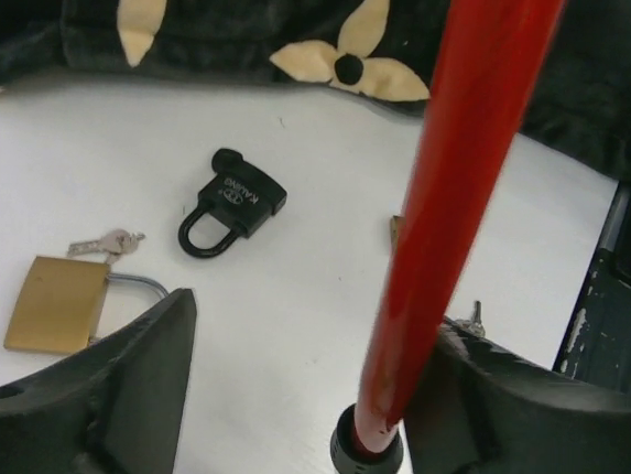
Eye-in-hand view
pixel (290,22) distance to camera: 428 mm
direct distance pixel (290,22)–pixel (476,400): 420 mm
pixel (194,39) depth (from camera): 413 mm
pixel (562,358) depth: 376 mm
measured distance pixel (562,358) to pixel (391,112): 278 mm
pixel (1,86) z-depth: 390 mm
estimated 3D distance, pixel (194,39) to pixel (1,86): 167 mm
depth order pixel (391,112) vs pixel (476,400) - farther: pixel (391,112)
